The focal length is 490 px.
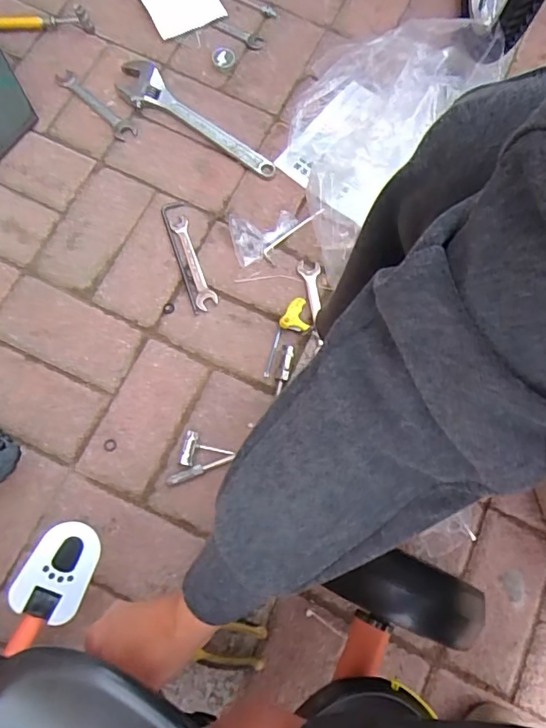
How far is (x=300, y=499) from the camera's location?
28.0cm

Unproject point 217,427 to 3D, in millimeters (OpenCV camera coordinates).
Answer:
(-71, 82, 638)

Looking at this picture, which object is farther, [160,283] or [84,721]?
[160,283]

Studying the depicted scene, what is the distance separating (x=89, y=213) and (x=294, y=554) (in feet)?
1.907

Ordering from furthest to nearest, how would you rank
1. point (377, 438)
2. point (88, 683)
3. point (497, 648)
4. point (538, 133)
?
point (497, 648)
point (88, 683)
point (377, 438)
point (538, 133)

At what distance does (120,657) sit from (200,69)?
76.4 cm

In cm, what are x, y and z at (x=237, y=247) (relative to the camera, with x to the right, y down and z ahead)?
(-5.0, -16.4, 69.8)

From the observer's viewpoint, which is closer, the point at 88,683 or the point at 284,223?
the point at 88,683

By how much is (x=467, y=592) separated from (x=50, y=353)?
55.4cm

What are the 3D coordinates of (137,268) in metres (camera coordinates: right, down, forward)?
(-0.189, -0.133, 0.688)

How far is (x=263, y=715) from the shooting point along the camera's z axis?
0.357 metres

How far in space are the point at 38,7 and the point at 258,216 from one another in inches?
18.37

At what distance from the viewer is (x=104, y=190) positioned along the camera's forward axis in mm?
702

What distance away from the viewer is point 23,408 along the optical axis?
62.3cm

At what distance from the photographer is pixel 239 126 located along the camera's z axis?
74.5cm

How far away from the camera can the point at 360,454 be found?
0.842ft

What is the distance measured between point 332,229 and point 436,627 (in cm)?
51.5

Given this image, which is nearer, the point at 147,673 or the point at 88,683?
the point at 88,683

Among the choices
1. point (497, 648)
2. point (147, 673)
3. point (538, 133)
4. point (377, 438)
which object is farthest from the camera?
point (497, 648)

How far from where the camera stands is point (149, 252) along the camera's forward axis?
69.6 centimetres

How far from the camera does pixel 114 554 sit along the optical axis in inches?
23.16

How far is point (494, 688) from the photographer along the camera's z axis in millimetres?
584

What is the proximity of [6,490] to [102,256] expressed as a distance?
32.5 cm
